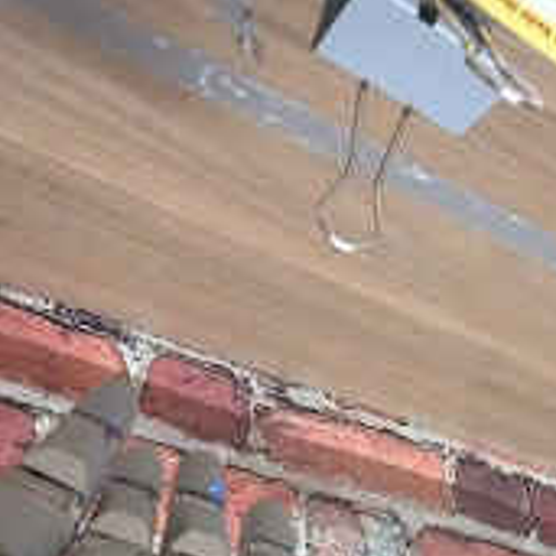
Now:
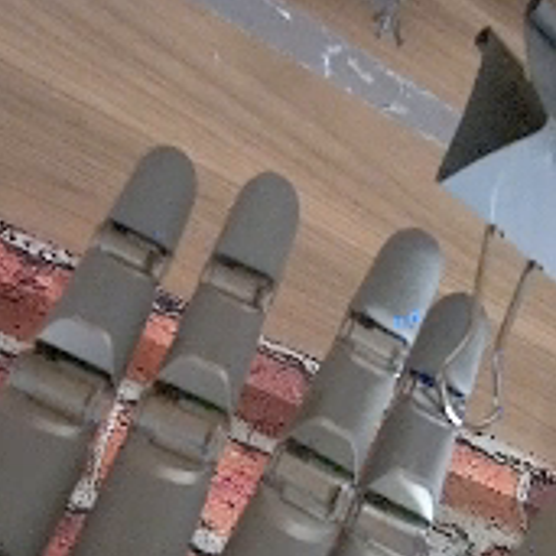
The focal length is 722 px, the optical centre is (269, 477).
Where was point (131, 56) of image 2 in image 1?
[33, 90]
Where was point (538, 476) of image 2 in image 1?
[463, 459]
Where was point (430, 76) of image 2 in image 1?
[292, 87]
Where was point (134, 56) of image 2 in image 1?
[36, 90]
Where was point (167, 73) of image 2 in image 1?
[67, 102]
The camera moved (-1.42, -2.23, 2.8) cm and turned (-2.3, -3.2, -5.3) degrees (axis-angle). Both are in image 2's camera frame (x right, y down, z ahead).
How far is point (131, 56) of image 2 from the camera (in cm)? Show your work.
Match in image 1: (33, 90)
Lens distortion: small, but non-square pixels can throw off triangulation
Depth: about 24.6 cm
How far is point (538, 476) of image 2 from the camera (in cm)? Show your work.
Match in image 1: (463, 459)
Lens distortion: small
With the camera's turn undone = (463, 459) rotated by (2.3, 3.2, 5.3) degrees = (509, 450)
Shift in x = 509 - 538 = -29 px
Pixels from centre = 509 - 269 = 240 px
Depth = (focal length * move right - pixels from centre * move ahead) / shift = (722 * (-1.42) - 240 * 2.8) / (-29) = (-1025.24 - 672) / (-29) = -1697.24 / (-29) = 58.5 cm
